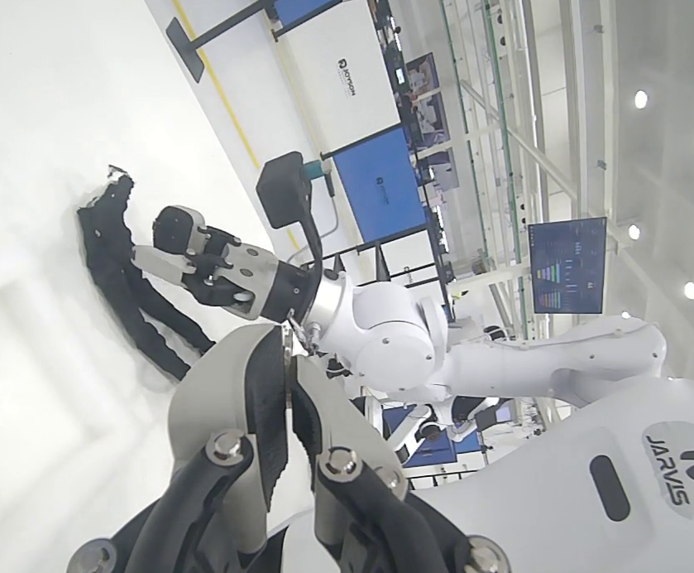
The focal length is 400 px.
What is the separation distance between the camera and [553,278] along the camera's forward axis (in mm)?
4107

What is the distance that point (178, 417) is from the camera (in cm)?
9.4

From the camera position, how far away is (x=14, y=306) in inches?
8.91

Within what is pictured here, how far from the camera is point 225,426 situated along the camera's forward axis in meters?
0.094

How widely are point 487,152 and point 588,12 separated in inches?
72.39

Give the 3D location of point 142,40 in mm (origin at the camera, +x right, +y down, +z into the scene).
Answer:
(-276, -335, 545)

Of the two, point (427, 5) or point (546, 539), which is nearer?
point (546, 539)

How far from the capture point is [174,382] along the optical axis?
15.28 inches

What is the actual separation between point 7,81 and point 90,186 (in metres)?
0.101

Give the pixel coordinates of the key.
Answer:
(289, 344)

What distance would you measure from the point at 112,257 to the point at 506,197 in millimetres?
6221

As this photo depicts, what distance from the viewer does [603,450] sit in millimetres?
413

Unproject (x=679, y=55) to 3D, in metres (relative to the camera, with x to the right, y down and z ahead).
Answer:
(2.750, -1.911, 3.738)

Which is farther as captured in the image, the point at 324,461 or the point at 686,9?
the point at 686,9

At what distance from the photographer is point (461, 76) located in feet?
17.910

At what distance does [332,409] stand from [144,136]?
49.7 centimetres

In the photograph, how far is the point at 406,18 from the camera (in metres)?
5.100

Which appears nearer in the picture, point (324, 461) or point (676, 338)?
point (324, 461)
